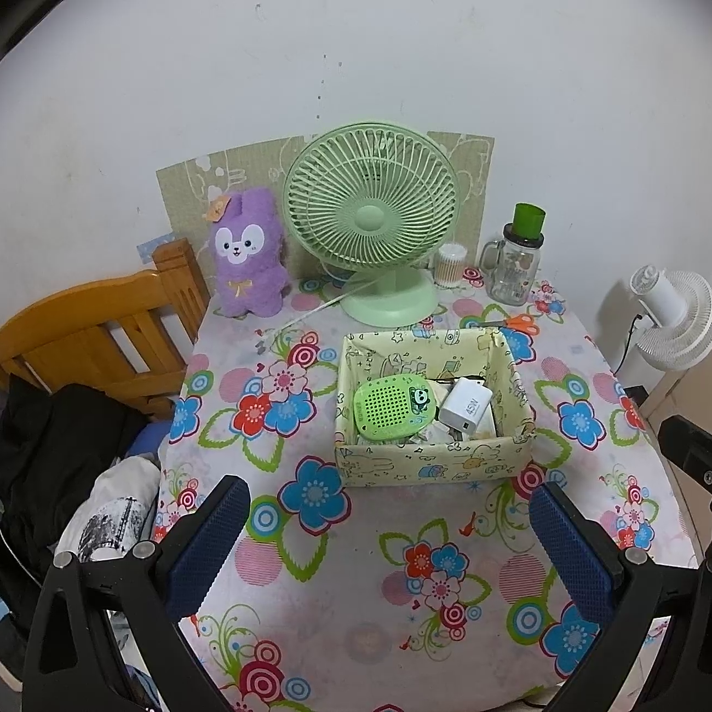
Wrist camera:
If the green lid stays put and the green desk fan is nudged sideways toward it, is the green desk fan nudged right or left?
Right.
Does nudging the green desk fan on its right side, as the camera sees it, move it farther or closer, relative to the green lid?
Farther.
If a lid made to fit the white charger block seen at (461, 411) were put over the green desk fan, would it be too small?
Yes.
